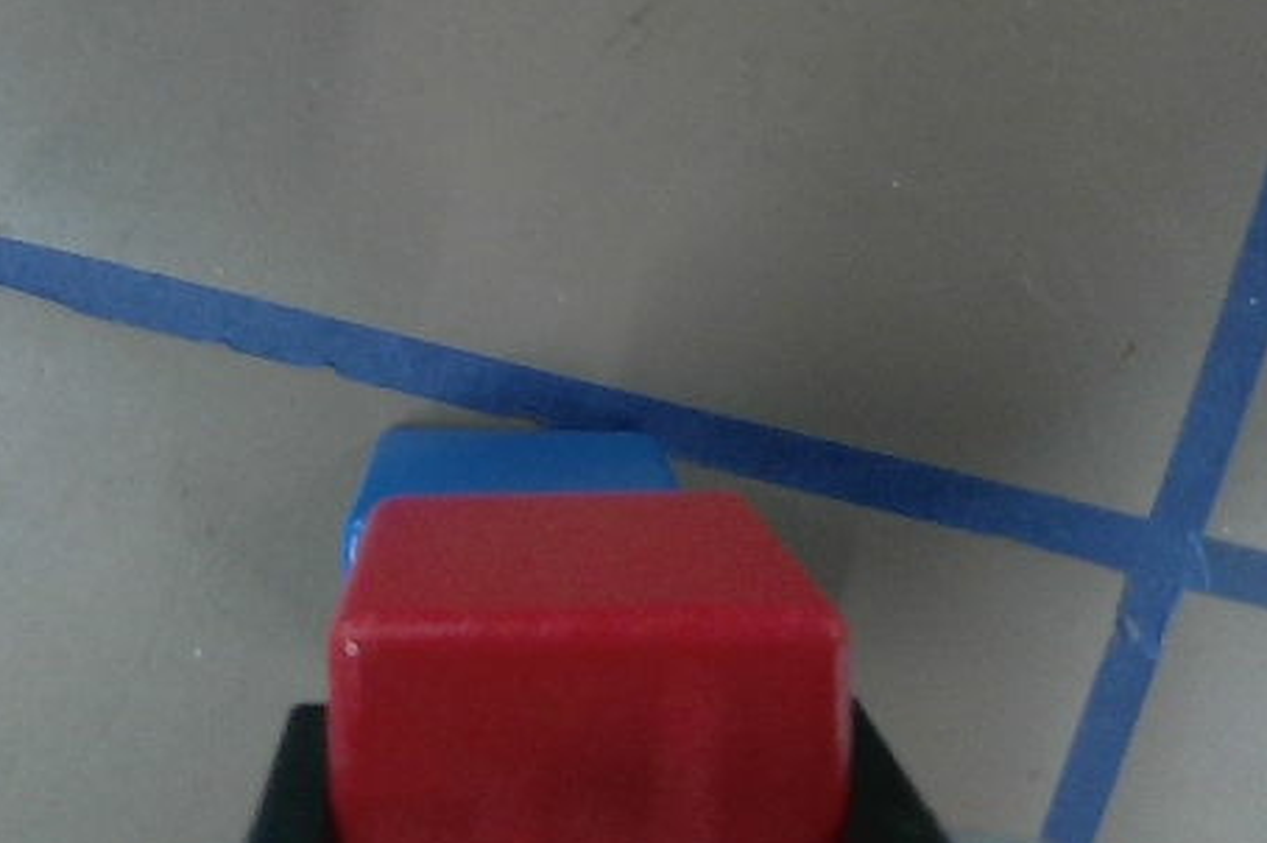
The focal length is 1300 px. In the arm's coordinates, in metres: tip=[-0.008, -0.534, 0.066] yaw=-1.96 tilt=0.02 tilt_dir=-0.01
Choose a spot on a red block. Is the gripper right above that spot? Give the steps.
Red block: at (590, 721)
Where the gripper would land: (569, 768)
Error right in the picture ≈ 0.000 m
Error up in the picture ≈ 0.021 m
Picture right, in the arm's axes = (cos(yaw), sin(yaw)) = (cos(-1.96), sin(-1.96)) = (-0.379, -0.925)
Picture up, in the arm's axes = (-sin(yaw), cos(yaw)) = (0.925, -0.379)
Move = error right · picture right + error up · picture up = 0.000 · (-0.379, -0.925) + 0.021 · (0.925, -0.379) = (0.019, -0.008) m
New position = tip + move = (-0.008, -0.534) + (0.019, -0.008) = (0.011, -0.542) m
Distance to move = √(0.019² + (-0.008)²) = 0.021 m
Lined up (within 0.02 m)? 0.021 ≥ 0.02, so no
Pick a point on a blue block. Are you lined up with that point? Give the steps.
Blue block: at (417, 461)
Where the gripper would land: (569, 768)
Error right in the picture ≈ -0.020 m
Error up in the picture ≈ 0.028 m
Picture right, in the arm's axes = (cos(yaw), sin(yaw)) = (cos(-1.96), sin(-1.96)) = (-0.379, -0.925)
Picture up, in the arm's axes = (-sin(yaw), cos(yaw)) = (0.925, -0.379)
Move = error right · picture right + error up · picture up = -0.020 · (-0.379, -0.925) + 0.028 · (0.925, -0.379) = (0.033, 0.008) m
New position = tip + move = (-0.008, -0.534) + (0.033, 0.008) = (0.025, -0.526) m
Distance to move = √(0.033² + 0.008²) = 0.034 m
Lined up (within 0.02 m)? 0.034 ≥ 0.02, so no
